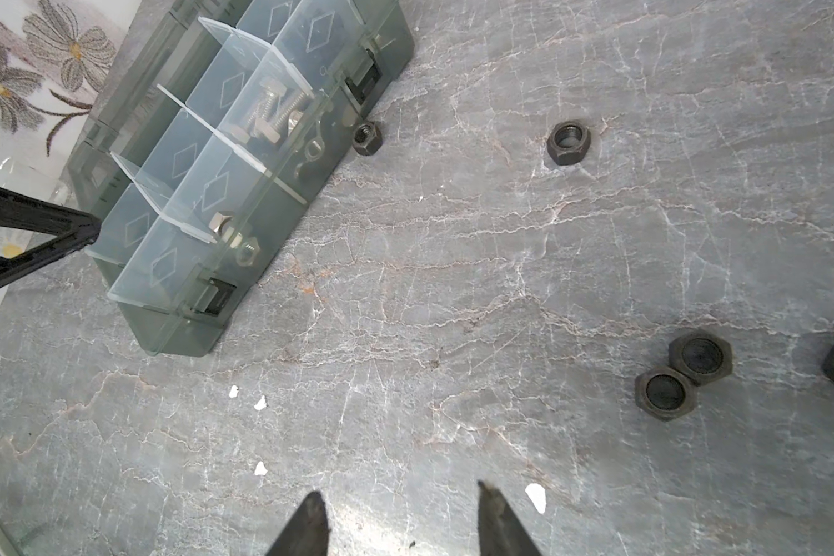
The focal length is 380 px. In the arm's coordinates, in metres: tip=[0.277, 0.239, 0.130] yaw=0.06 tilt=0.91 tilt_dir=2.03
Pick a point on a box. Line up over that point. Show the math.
Box: pixel (182, 332)
Spot straight below the gripper: (499, 477)
Error right in the picture ≈ -0.212 m
Error up in the picture ≈ 0.087 m
Picture right, in the arm's axes = (cos(yaw), sin(yaw)) = (cos(0.06), sin(0.06)) = (0.998, 0.060)
Picture up, in the arm's axes = (-sin(yaw), cos(yaw)) = (-0.060, 0.998)
Move = error right × picture right + error up × picture up = -0.212 × (0.998, 0.060) + 0.087 × (-0.060, 0.998) = (-0.217, 0.074) m
Goal = tip + move = (0.277, 0.239) + (-0.217, 0.074) = (0.060, 0.313) m
Distance to move = √((-0.217)² + 0.074²) = 0.229 m
Lined up already (within 0.02 m)? 0.229 ≥ 0.02, so no
